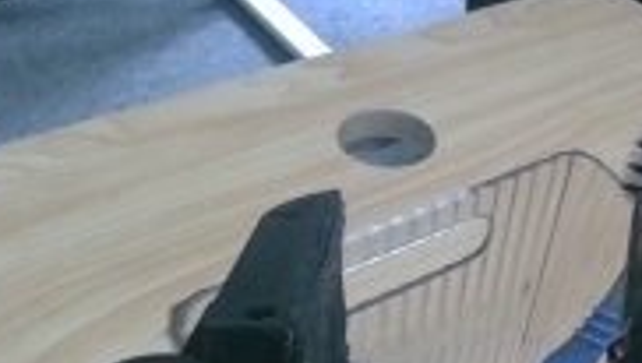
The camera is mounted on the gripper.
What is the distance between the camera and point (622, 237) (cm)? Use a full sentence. Relative to the camera, point (622, 237) sits at a depth of 18.5 cm.
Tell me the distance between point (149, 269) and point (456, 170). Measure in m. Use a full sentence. The vector from point (149, 269) to point (456, 170) has a length of 0.150 m.
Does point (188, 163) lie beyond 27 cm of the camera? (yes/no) Yes
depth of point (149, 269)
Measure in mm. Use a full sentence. Point (149, 269) has a depth from the camera of 315 mm.
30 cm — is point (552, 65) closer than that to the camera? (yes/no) No
